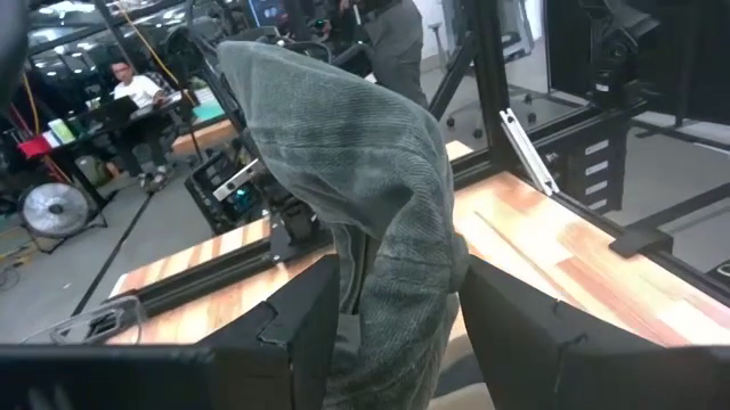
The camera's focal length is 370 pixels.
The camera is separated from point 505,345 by 0.08 metres.
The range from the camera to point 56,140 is 3.53 metres.
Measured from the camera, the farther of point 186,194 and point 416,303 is point 186,194.
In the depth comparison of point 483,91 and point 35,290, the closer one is point 483,91.
